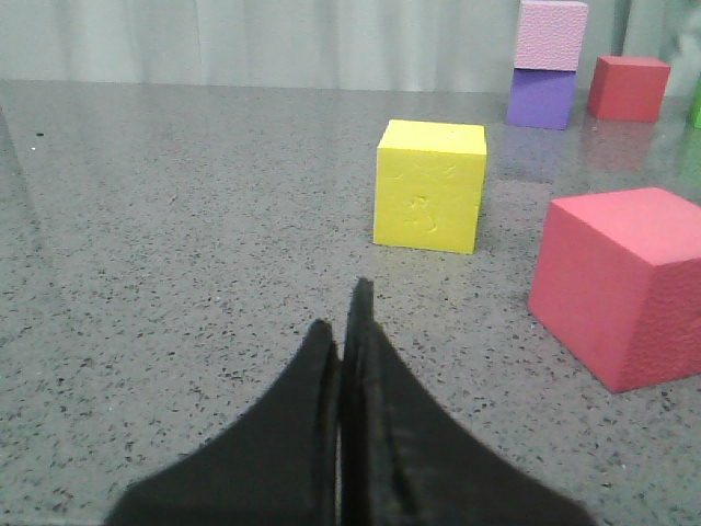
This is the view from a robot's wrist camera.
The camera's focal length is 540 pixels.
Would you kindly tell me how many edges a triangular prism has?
A triangular prism has nine edges.
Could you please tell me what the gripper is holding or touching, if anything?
The gripper doesn't appear to be holding or touching any object.
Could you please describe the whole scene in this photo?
Several colourful blocks sit on a speckled grey surface, including a yellow one near the middle and a pinkish-red one at the right. Farther back on the right, a pink block rests on a purple one, with a red block and part of a green object nearby. Dark gripper fingers reach in from the bottom of the view.
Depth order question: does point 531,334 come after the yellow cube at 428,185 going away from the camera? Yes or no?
no
